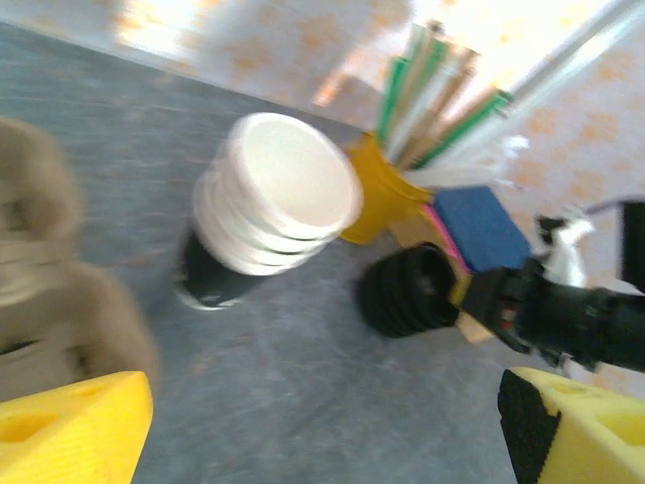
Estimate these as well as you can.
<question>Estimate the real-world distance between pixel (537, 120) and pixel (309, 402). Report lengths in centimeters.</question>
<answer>64.8 centimeters.</answer>
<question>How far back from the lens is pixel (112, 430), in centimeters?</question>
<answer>8.0 centimeters.</answer>
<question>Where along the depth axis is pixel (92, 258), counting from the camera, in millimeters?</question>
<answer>308 millimeters.</answer>
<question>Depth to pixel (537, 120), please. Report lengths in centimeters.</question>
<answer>70.7 centimeters.</answer>
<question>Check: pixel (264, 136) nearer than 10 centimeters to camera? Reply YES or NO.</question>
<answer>NO.</answer>
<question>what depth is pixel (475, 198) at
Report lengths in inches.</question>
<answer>23.3 inches.</answer>
